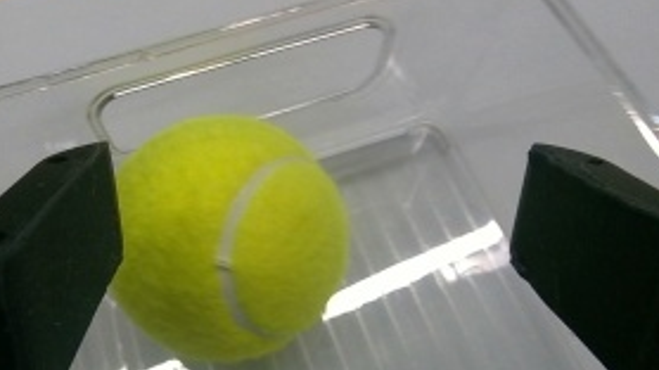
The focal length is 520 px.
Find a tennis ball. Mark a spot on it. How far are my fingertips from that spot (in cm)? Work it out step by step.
Where the fingertips would meet: pixel (307, 196), depth: about 10.8 cm
Tennis ball: pixel (233, 214), depth: about 11.9 cm
Ahead = object depth - fingertip depth = 11.9 - 10.8 = 1.1 cm
Right of the fingertips: about -1.7 cm
Down from the fingertips: about 0.4 cm
Straight-line distance = sqrt(ahead^2 + right^2 + down^2) = sqrt(1.1^2 + (-1.7)^2 + 0.4^2) = 2.1 cm
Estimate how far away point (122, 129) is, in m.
0.20
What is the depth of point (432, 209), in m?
0.18
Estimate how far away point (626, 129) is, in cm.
20.1
